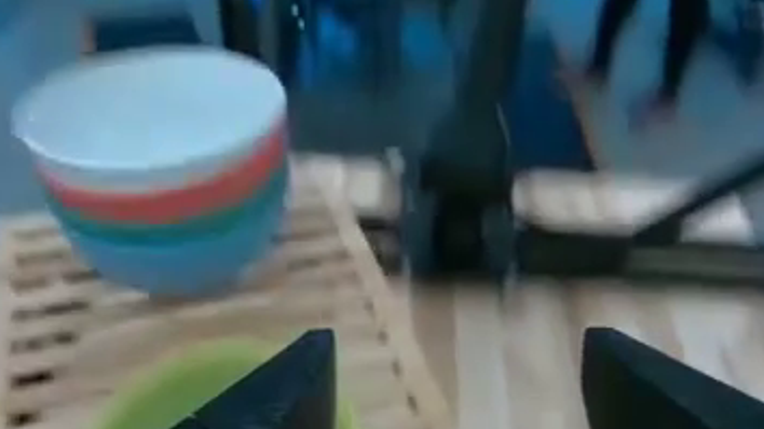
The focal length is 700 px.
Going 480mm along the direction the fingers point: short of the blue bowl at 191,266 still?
no
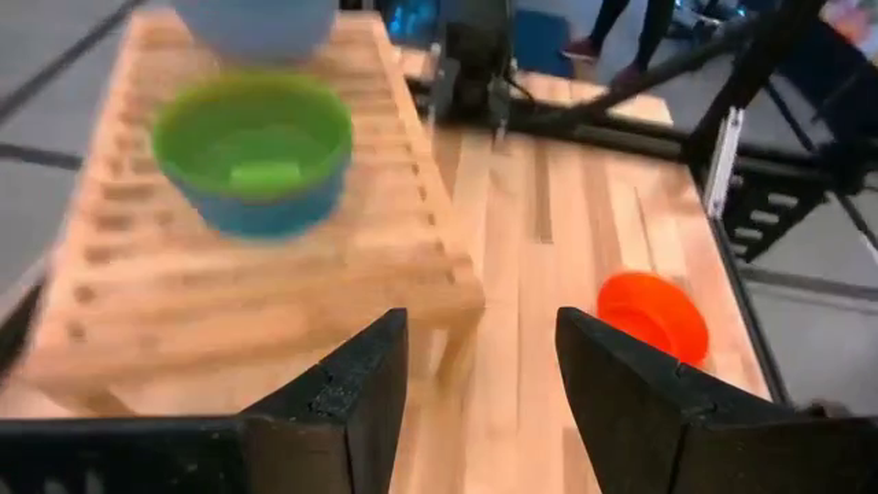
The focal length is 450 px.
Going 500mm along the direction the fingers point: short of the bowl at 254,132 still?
no
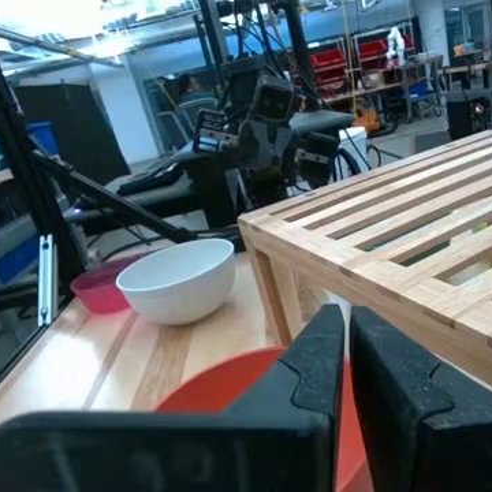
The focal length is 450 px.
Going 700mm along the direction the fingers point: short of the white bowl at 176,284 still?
no
